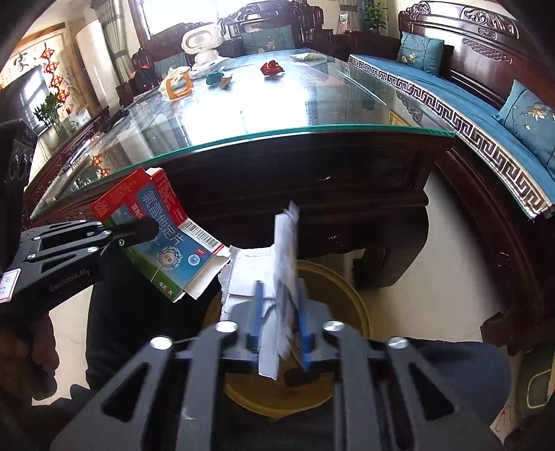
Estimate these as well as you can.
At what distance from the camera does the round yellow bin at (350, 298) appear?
13.4in from the camera.

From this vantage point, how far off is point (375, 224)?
The camera is 13.5in from point (375, 224).

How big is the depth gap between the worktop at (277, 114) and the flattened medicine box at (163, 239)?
Close to 3.3in.

